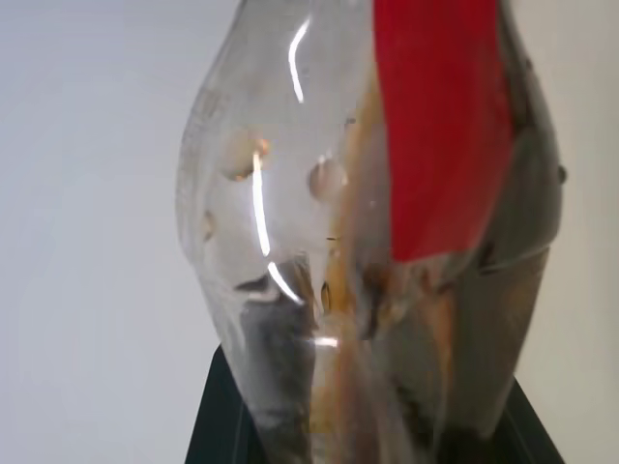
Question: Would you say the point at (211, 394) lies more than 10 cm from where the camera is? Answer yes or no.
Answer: no

